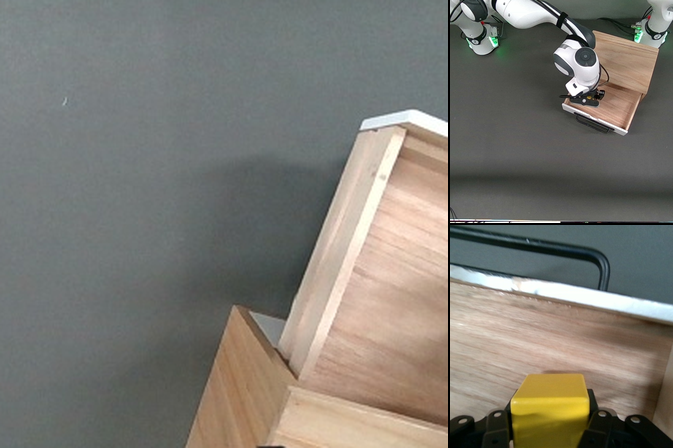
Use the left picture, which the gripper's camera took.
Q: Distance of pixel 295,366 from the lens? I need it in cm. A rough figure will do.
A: around 46 cm
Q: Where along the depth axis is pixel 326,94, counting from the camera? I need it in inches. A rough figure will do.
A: around 24 in
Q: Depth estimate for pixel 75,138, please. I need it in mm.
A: around 566 mm
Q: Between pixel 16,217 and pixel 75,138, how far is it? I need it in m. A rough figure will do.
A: around 0.09 m
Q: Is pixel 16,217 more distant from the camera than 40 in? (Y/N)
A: N
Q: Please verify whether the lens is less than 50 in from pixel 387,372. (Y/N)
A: Y
